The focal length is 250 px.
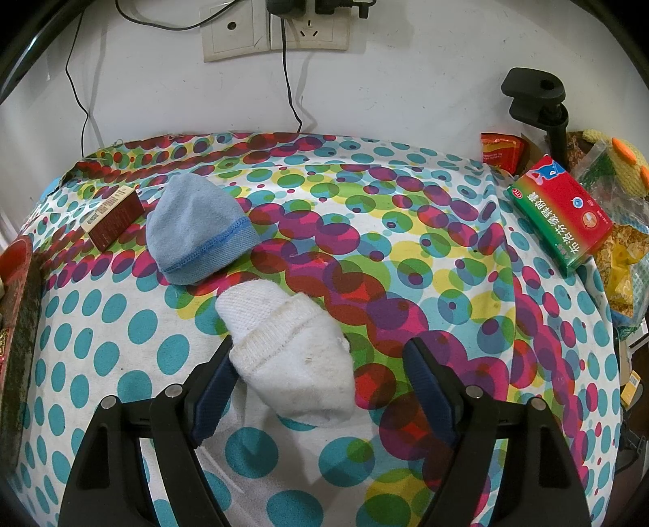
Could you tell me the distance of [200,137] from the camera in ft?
0.851

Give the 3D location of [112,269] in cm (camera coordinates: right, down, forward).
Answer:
(-16.9, -0.4, 14.6)

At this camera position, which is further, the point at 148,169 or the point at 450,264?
the point at 148,169

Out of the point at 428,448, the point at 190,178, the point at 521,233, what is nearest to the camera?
the point at 428,448

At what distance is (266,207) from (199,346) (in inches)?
4.56

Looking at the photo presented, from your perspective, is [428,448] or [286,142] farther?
[286,142]

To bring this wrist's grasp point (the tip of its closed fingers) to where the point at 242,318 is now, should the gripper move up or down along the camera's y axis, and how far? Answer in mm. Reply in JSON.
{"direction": "up", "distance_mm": 19}

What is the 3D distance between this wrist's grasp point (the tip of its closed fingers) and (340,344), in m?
0.041

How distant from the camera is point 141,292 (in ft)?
0.444

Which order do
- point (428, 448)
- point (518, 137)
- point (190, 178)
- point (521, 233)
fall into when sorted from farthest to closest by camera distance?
1. point (518, 137)
2. point (521, 233)
3. point (190, 178)
4. point (428, 448)

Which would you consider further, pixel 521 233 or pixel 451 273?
pixel 521 233

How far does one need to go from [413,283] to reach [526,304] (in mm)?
92

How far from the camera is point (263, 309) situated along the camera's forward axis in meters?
0.098

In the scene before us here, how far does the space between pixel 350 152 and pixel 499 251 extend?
0.604 ft

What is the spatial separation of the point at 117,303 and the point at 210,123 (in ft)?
0.834

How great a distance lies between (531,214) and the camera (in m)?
0.174

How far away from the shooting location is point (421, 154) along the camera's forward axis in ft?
0.847

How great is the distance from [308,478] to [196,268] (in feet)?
0.401

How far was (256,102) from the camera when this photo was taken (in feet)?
0.788

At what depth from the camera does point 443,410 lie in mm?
65

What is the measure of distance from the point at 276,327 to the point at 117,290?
0.139m

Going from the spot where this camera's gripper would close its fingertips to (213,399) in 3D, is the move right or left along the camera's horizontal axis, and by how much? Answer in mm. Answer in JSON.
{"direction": "left", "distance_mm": 38}

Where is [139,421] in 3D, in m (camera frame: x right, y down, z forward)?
(-0.056, 0.044, 0.050)

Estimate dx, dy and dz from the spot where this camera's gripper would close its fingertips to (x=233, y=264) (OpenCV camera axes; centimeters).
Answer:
(-5.8, -4.3, 1.9)

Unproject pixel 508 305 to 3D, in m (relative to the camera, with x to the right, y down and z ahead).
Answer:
(0.107, 0.017, 0.115)

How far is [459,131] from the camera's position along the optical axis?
246 millimetres

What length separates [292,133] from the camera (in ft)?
0.880
